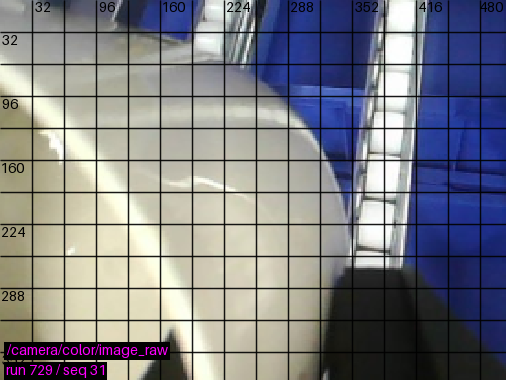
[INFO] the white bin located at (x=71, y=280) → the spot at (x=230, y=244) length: 8.8 cm.
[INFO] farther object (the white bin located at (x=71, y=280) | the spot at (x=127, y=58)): The white bin located at (x=71, y=280).
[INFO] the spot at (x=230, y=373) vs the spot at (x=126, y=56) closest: The spot at (x=230, y=373).
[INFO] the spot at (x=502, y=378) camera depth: 8.1 cm.
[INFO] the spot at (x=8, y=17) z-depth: 9.0 cm.
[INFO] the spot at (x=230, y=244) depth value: 8.4 cm.
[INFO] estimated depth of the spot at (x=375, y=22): 52.1 cm.
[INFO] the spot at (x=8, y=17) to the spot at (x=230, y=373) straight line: 5.3 cm.
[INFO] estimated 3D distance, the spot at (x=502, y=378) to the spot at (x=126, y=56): 6.4 cm.
